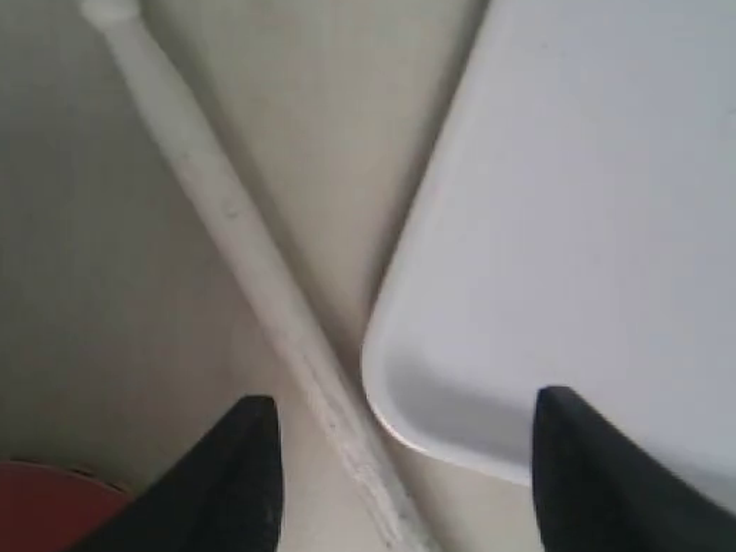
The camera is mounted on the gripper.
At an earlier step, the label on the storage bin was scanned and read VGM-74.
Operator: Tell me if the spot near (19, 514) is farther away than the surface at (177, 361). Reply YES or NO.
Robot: NO
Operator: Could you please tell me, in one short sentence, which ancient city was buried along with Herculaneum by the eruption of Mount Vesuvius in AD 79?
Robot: The city of Pompeii was buried by that eruption.
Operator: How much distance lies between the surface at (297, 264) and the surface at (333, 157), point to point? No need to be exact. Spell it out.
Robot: three centimetres
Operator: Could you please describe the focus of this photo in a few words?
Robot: Soft and somewhat blurry.
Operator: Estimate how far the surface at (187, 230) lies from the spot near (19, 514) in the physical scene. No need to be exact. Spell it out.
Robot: eight centimetres
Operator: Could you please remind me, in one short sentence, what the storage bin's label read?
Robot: The storage bin's label read VGM-74.
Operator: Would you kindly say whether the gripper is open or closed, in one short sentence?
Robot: The gripper is open.
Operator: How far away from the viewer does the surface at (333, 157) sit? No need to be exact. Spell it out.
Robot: nineteen centimetres
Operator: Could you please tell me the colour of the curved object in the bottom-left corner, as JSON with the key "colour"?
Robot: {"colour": "red"}
